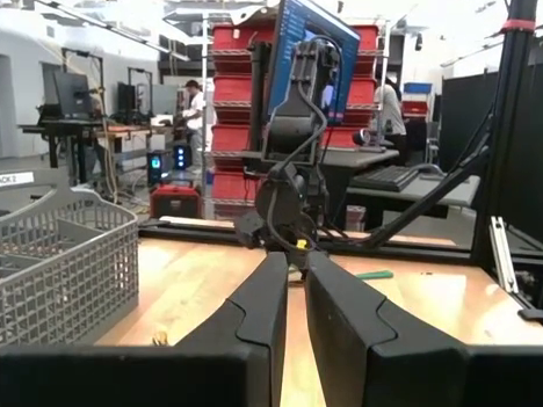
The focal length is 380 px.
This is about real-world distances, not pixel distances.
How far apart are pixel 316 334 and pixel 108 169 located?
4.461 metres

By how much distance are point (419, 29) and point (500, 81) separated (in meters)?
4.740

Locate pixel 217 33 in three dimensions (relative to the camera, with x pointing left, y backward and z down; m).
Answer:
(0.346, -2.394, -1.089)

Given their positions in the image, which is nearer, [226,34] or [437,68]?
[226,34]

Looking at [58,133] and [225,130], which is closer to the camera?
[225,130]

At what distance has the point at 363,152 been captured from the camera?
1.430 m

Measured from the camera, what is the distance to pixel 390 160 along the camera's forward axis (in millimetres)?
1533

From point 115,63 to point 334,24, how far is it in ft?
14.200

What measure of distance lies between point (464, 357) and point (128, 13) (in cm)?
546.3

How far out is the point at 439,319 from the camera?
0.544 metres

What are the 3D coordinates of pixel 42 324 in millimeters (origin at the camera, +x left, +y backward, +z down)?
(233, -374, 123)

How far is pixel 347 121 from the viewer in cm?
214.3

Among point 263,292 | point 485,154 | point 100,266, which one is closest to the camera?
point 263,292

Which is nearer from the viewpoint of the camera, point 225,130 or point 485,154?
point 485,154

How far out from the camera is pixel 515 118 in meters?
0.686

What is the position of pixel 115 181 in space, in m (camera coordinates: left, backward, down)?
(1.750, -4.172, -0.246)

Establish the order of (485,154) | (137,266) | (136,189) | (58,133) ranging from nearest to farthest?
1. (137,266)
2. (485,154)
3. (58,133)
4. (136,189)

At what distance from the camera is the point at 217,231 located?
858 mm

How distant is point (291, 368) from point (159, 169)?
14.523ft

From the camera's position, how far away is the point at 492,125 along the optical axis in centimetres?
70.0

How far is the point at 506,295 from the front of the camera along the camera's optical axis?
630 millimetres

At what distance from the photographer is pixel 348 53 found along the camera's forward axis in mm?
1585

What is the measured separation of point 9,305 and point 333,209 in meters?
0.920
